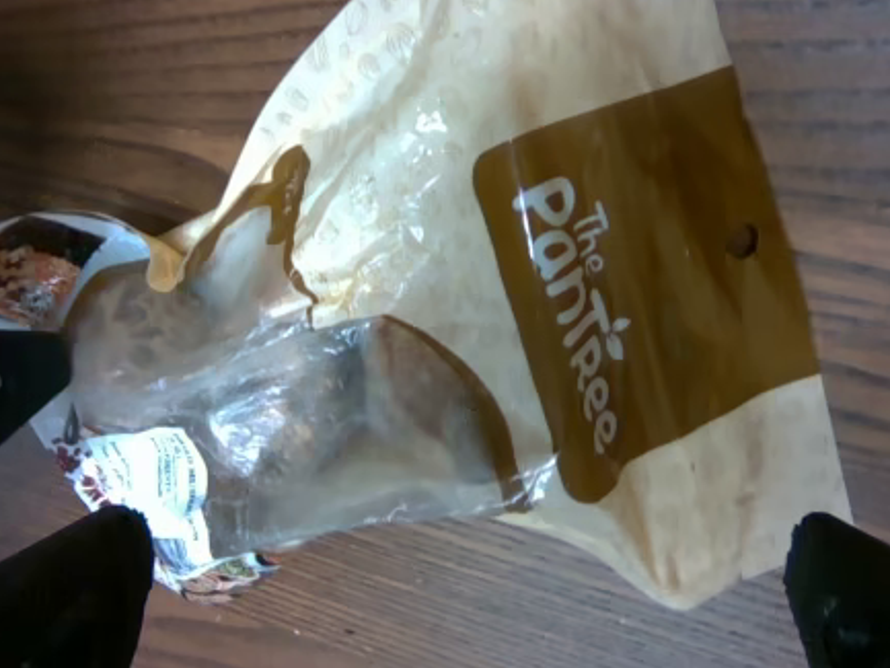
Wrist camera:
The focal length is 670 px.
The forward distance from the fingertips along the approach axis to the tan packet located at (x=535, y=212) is 4.3 cm.
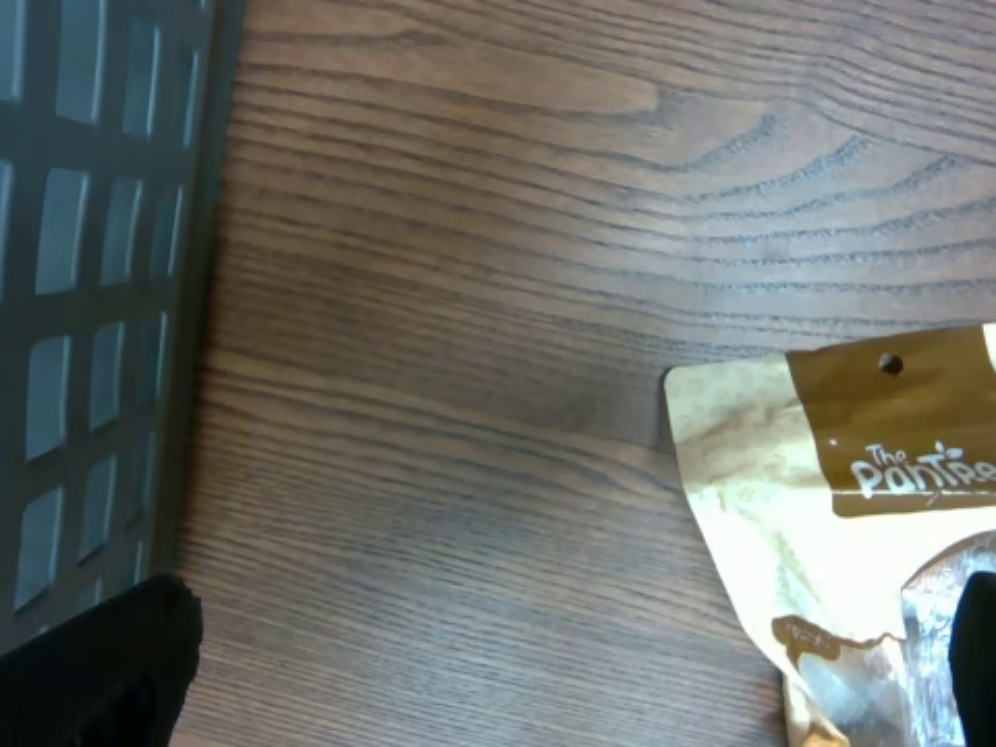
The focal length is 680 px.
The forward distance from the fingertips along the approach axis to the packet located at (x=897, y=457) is 11.0 cm.
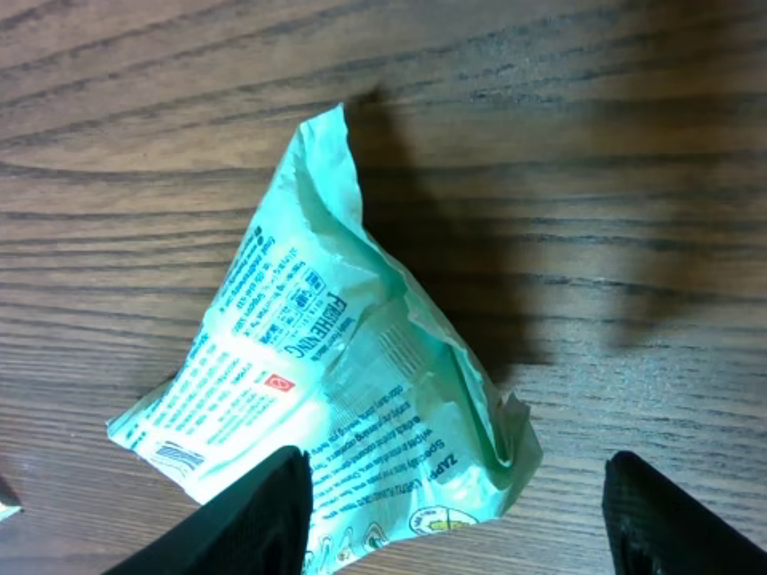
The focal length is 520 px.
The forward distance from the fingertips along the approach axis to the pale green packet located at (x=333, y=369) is 1.1 cm.
